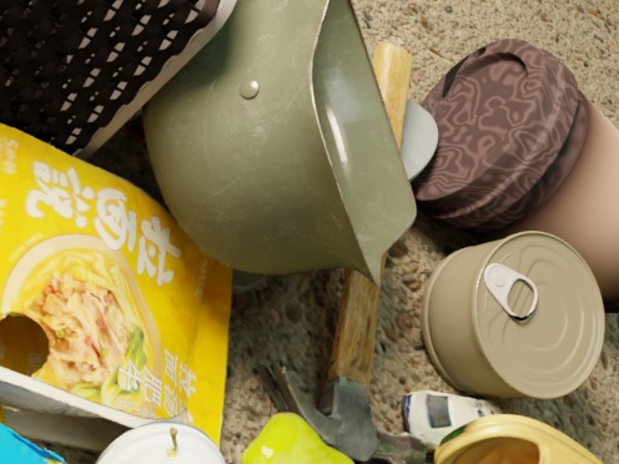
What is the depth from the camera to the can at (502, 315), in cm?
90.0
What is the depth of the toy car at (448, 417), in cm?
86.6
